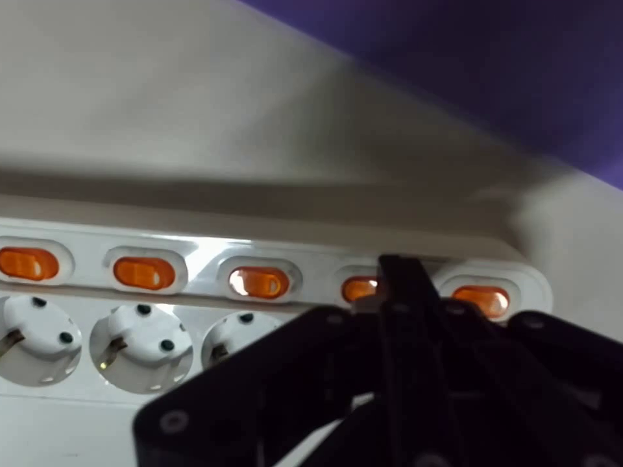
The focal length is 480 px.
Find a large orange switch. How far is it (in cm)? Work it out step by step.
Pixel: (26, 263)
Endpoints: (27, 279), (28, 247)
Size in pixels = sqrt((28 - 27)^2 + (279 - 247)^2) = 32 px
Real size: about 1.2 cm
Distance = focal length * real size / size in pixels = 480 * 1.2 / 32 = 18.0 cm
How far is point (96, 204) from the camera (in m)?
0.192
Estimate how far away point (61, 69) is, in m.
0.185
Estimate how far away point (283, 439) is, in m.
0.104
